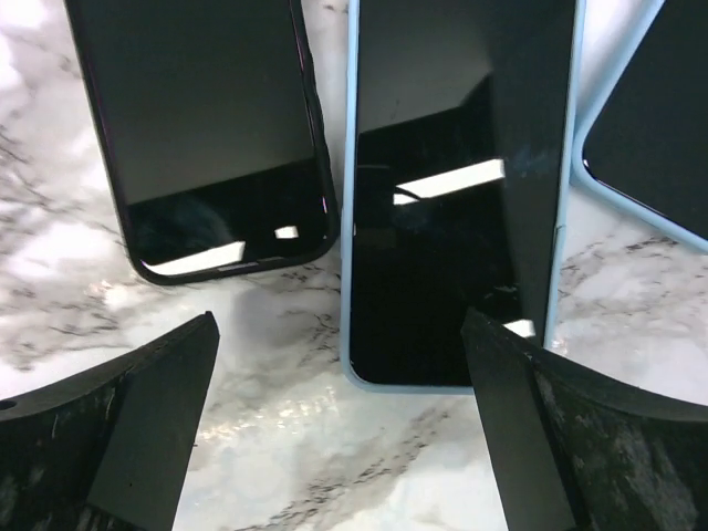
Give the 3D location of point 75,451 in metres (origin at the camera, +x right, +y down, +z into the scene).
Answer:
(-0.050, 0.032, 0.076)

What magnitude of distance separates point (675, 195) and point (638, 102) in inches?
1.33

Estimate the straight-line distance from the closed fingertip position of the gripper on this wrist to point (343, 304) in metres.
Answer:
0.007

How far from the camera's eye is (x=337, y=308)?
16.5cm

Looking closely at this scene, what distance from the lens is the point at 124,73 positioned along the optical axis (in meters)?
0.147

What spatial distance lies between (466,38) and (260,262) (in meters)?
0.102

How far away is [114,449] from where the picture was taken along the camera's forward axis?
87 millimetres

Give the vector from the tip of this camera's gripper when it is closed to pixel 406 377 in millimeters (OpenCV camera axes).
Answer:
(24, 20, 6)

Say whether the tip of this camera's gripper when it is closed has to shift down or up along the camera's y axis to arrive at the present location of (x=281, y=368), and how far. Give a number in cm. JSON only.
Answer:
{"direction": "down", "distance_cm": 2.0}

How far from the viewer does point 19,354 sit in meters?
0.171

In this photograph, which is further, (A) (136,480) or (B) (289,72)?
(B) (289,72)

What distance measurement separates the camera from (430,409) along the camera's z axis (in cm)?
17.0

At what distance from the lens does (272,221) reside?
153 millimetres

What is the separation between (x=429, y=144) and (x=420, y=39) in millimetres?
33

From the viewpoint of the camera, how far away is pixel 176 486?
11.7 centimetres

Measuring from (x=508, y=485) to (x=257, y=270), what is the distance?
0.341 feet

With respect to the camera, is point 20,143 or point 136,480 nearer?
point 136,480

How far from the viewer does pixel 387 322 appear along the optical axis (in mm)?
153

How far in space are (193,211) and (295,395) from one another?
0.261 feet

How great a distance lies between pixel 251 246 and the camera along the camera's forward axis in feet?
0.508

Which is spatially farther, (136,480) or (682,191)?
(682,191)

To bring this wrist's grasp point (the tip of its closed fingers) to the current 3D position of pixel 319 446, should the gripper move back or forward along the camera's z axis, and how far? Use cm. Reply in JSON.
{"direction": "forward", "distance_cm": 2.4}

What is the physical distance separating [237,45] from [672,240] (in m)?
0.169

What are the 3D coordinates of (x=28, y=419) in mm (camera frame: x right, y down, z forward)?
(-53, 24, 69)

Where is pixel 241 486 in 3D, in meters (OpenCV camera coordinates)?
(-0.047, 0.089, 0.177)
